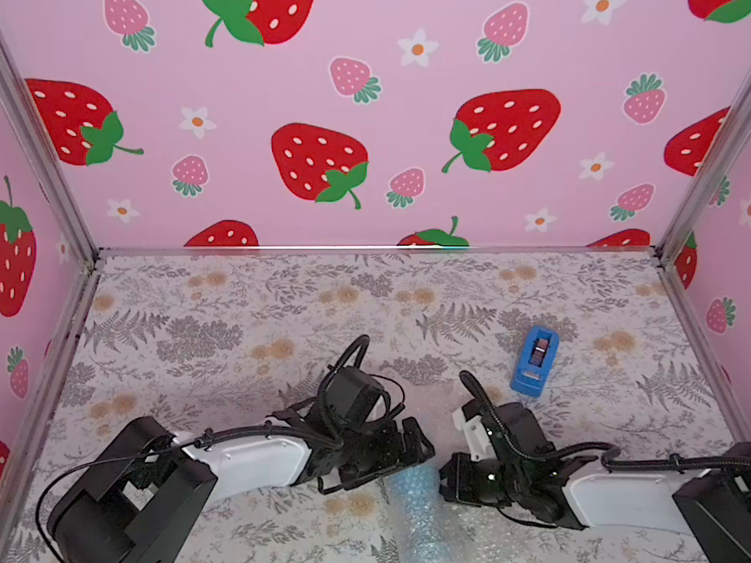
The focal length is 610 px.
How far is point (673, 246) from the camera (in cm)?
124.5
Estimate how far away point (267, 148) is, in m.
1.094
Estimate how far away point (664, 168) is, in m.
1.132
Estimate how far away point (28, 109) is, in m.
1.006
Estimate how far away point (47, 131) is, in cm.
105.5
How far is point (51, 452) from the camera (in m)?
0.963
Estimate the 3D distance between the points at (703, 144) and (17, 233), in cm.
120.0
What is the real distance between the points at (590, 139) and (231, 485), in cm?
88.6
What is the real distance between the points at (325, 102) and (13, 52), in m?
0.493
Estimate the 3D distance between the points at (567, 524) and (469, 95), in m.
0.691
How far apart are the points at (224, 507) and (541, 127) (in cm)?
82.2
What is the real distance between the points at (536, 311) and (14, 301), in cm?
91.9
